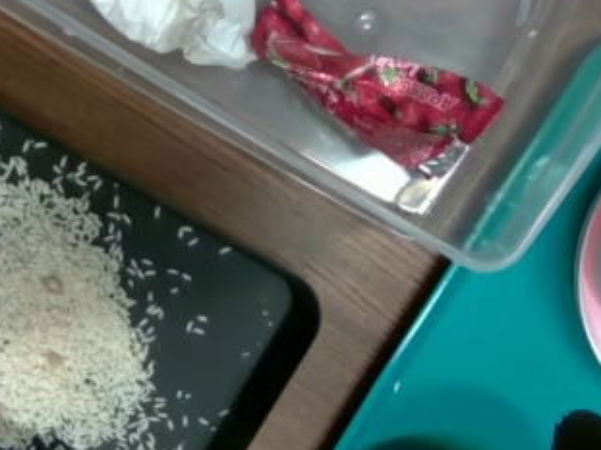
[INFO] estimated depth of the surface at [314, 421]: 14.9 inches
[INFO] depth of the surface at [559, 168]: 10.8 inches
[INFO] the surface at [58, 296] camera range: 13.5 inches
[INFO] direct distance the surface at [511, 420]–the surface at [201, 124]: 10.0 inches
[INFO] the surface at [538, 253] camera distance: 15.0 inches
